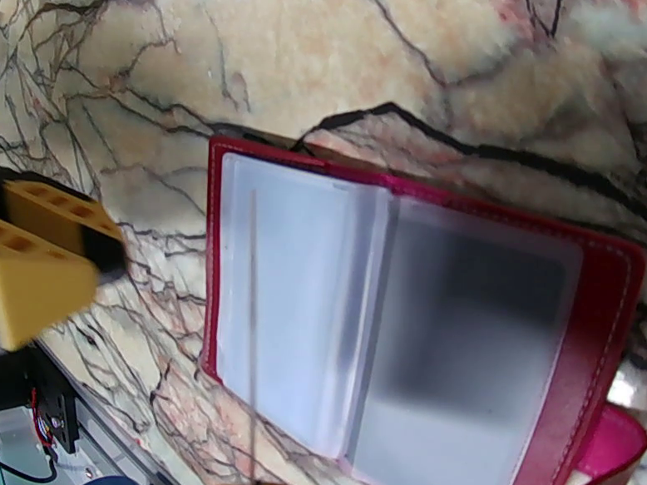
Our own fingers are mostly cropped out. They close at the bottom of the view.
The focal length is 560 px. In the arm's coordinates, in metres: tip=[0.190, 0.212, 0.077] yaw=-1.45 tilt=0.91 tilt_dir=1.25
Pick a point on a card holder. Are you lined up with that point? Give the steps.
Card holder: pixel (438, 338)
Spot straight below the gripper: (466, 349)
Error right in the picture ≈ -0.009 m
Error up in the picture ≈ 0.001 m
Picture right, in the arm's axes = (cos(yaw), sin(yaw)) = (cos(-1.45), sin(-1.45)) = (0.121, -0.993)
Picture up, in the arm's axes = (-sin(yaw), cos(yaw)) = (0.993, 0.121)
Move = error right × picture right + error up × picture up = -0.009 × (0.121, -0.993) + 0.001 × (0.993, 0.121) = (0.000, 0.009) m
Goal = tip + move = (0.190, 0.212) + (0.000, 0.009) = (0.190, 0.221) m
Length of the move = √(0.000² + 0.009²) = 0.009 m
Lined up (within 0.02 m)? 0.009 < 0.02, so yes
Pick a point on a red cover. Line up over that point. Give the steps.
Red cover: pixel (575, 436)
Spot straight below the gripper: (466, 349)
Error right in the picture ≈ 0.035 m
Error up in the picture ≈ -0.015 m
Picture right, in the arm's axes = (cos(yaw), sin(yaw)) = (cos(-1.45), sin(-1.45)) = (0.121, -0.993)
Picture up, in the arm's axes = (-sin(yaw), cos(yaw)) = (0.993, 0.121)
Move = error right × picture right + error up × picture up = 0.035 × (0.121, -0.993) + (-0.015) × (0.993, 0.121) = (-0.011, -0.037) m
Goal = tip + move = (0.190, 0.212) + (-0.011, -0.037) = (0.179, 0.175) m
Length of the move = √((-0.011)² + (-0.037)²) = 0.039 m
Lined up already (within 0.02 m)? 0.039 ≥ 0.02, so no
